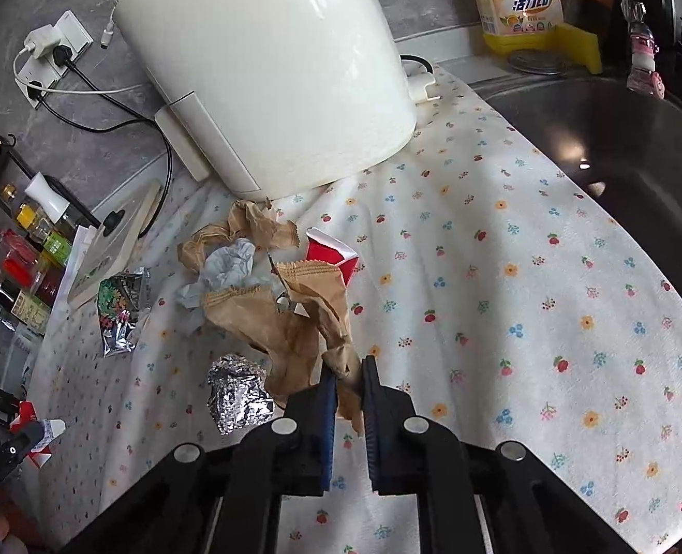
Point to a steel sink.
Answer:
[629,162]

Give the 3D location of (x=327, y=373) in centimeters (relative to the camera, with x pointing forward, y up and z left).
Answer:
(10.8, -3.4, 0.5)

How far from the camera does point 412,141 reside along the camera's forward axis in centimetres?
26.8

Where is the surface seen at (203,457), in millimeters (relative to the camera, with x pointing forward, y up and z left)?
(63, -43, 34)

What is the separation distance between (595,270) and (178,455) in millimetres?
200

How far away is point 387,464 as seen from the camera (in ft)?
0.22

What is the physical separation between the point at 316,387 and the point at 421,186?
0.19 metres

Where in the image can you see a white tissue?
[220, 275]

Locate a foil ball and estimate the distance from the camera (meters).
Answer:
(239, 393), 0.152 meters

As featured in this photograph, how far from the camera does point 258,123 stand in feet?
0.72

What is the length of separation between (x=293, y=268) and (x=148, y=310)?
0.704ft

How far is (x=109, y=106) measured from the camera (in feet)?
1.19

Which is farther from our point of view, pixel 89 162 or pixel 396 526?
pixel 89 162

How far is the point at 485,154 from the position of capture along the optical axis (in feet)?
0.68

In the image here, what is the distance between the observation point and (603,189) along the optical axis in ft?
1.13

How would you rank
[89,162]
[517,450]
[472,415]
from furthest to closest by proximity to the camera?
[89,162] > [472,415] > [517,450]

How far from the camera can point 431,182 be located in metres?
0.23

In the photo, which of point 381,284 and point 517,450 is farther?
point 381,284

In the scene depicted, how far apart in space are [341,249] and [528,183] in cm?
14.0

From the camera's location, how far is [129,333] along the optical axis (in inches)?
9.55

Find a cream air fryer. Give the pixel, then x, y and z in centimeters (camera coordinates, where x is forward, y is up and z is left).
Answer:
(268, 47), at (17.1, 15.6, 5.0)

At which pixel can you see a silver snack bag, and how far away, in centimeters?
[119,313], 24.7 centimeters
